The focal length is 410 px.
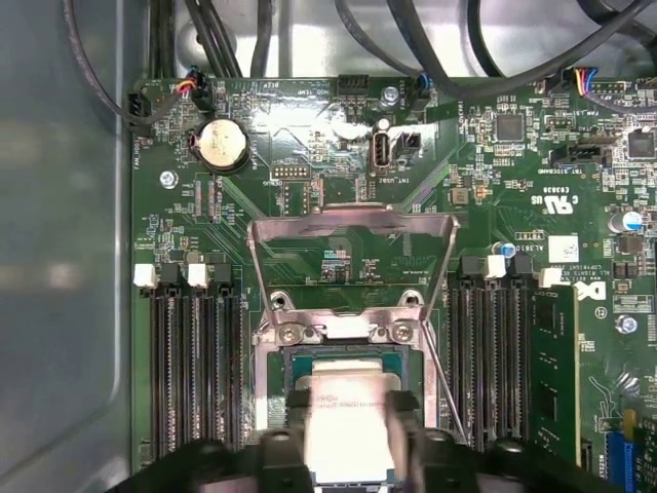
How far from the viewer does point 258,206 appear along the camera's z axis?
17.3 centimetres

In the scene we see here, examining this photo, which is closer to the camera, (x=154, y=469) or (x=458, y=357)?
(x=154, y=469)

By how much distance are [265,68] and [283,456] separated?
0.166m

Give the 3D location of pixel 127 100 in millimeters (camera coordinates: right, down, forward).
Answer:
(-82, -62, 164)

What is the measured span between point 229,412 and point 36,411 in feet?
0.234

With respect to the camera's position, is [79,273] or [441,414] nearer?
[79,273]

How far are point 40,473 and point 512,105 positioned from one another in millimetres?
219

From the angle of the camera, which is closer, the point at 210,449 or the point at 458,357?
the point at 210,449

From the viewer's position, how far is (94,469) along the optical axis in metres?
0.147

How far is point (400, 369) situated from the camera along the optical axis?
16.7 cm

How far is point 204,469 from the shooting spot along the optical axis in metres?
0.098

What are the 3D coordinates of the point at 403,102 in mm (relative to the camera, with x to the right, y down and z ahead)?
(33, -65, 176)

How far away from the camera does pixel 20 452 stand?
0.112 meters

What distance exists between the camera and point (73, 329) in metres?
0.136

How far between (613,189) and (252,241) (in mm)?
158

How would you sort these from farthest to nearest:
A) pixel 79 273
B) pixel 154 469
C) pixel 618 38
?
pixel 618 38, pixel 79 273, pixel 154 469

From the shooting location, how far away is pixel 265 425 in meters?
0.170

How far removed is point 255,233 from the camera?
0.559 ft

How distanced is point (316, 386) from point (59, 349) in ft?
0.285

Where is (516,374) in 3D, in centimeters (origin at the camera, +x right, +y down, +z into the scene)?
(7.9, 5.2, 16.9)

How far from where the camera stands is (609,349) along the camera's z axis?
0.569 ft

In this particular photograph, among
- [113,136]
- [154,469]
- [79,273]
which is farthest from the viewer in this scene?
[113,136]

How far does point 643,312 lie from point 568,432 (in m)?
0.071
